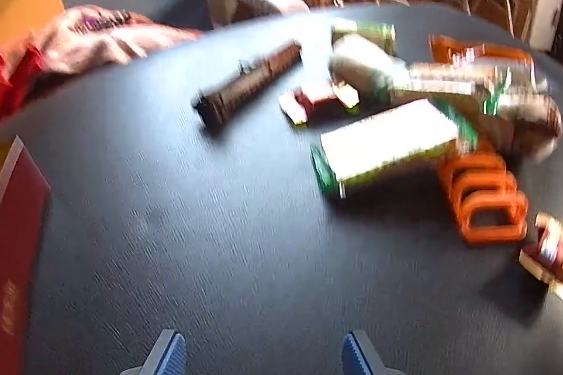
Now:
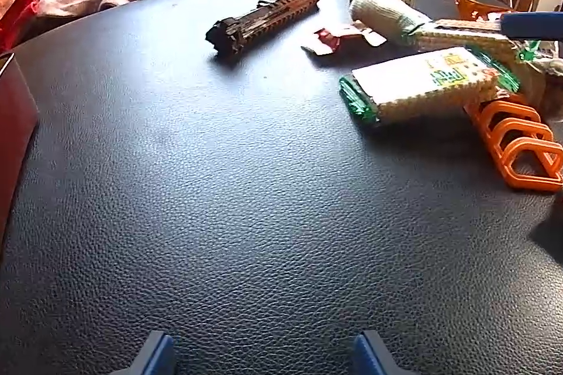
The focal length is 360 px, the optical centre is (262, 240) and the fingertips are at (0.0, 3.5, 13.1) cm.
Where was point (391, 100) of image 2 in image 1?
[350, 176]
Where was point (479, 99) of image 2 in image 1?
[443, 156]
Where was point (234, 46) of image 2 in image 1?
[217, 114]
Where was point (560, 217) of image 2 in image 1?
[516, 271]
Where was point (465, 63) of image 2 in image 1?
[427, 124]
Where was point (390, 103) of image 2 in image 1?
[349, 179]
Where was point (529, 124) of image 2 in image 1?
[489, 179]
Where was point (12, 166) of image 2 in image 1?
[30, 242]
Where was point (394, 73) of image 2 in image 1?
[361, 139]
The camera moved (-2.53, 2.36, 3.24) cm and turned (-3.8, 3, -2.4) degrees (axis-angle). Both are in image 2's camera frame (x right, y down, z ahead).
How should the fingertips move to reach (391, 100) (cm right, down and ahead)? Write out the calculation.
Same point in image 1: (350, 176)
Lens distortion: too large to triangulate
Estimated depth ≈ 18.2 cm
Right of the camera ≈ 7.2 cm
Down from the camera ≈ -7.9 cm
Offset = (right, down, depth) - fingertips = (7.2, -7.9, 18.2) - (0.0, 3.5, 13.1) = (7.2, -11.4, 5.1) cm
Between the fingers? no
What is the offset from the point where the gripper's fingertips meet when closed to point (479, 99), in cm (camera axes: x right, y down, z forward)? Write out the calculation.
Same point in image 1: (443, 156)
Lens distortion: too large to triangulate
Estimated depth ≈ 17.9 cm
Right of the camera ≈ 13.3 cm
Down from the camera ≈ -8.7 cm
Offset = (right, down, depth) - fingertips = (13.3, -8.7, 17.9) - (0.0, 3.5, 13.1) = (13.3, -12.2, 4.8) cm
Between the fingers? no
